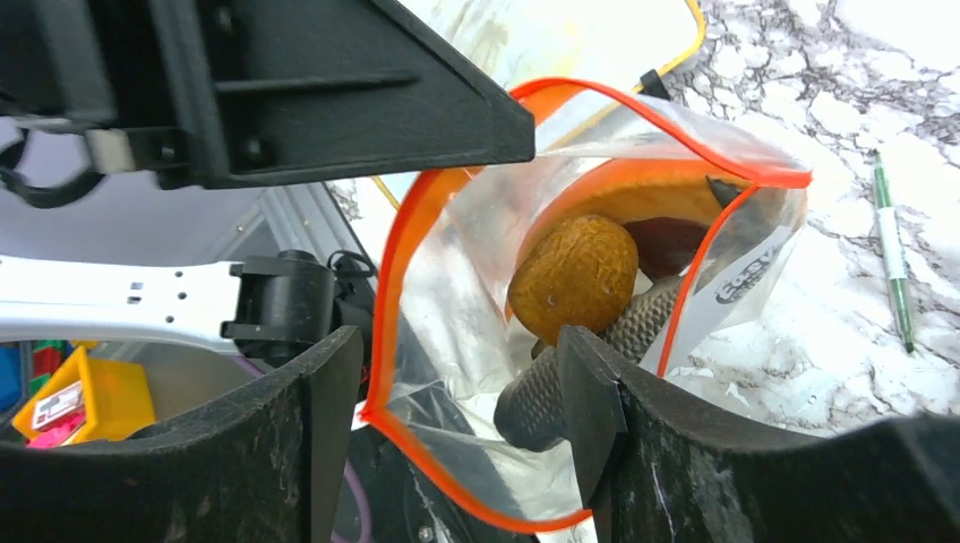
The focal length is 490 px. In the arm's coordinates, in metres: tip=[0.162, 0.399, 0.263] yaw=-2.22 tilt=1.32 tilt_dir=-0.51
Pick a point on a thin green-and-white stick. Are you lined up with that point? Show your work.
Thin green-and-white stick: pixel (892, 251)
Where the gripper would land if lowered straight down: (553, 382)
Offset right in the image ≈ 0.176 m
Offset up in the image ≈ 0.089 m
Image right, in the arm's axes = (cos(yaw), sin(yaw)) = (cos(-2.22), sin(-2.22)) = (-0.605, -0.797)
Image up, in the arm's axes = (-sin(yaw), cos(yaw)) = (0.797, -0.605)
Move = offset right * image right + offset up * image up = 0.176 * (-0.605, -0.797) + 0.089 * (0.797, -0.605) = (-0.036, -0.194) m
Goal = tip + move = (0.162, 0.399) + (-0.036, -0.194) = (0.126, 0.205) m
Length of the move = sqrt((-0.036)^2 + (-0.194)^2) = 0.197 m
Lined up (within 0.02 m)? 0.197 >= 0.02, so no
